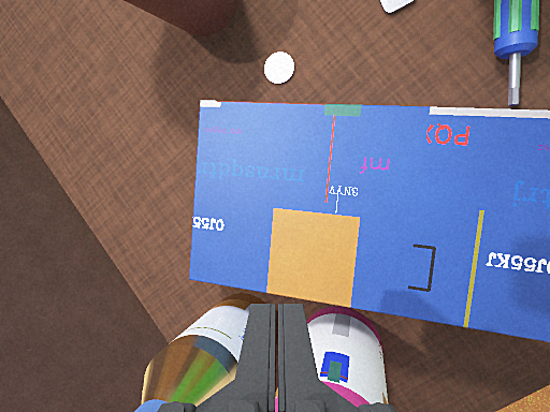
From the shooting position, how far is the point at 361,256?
0.199 m

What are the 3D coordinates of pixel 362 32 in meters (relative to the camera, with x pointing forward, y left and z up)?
(0.238, -0.062, 0.122)

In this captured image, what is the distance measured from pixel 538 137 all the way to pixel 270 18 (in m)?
0.192

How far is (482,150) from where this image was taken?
17.9 centimetres

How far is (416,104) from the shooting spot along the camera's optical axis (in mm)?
233

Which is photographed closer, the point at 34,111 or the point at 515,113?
the point at 515,113

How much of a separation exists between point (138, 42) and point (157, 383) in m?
0.259

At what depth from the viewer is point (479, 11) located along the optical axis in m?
0.219

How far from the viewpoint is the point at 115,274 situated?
72.3 cm

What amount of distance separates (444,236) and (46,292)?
631mm

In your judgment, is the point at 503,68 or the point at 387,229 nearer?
the point at 387,229

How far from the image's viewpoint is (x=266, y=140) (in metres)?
0.208

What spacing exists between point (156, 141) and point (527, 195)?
26.1 centimetres

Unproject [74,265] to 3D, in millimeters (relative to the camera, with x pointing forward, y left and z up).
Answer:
(654, 387, -115)

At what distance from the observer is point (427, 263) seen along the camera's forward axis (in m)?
0.190

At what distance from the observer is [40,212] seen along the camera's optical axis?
669mm

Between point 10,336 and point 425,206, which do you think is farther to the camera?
point 10,336
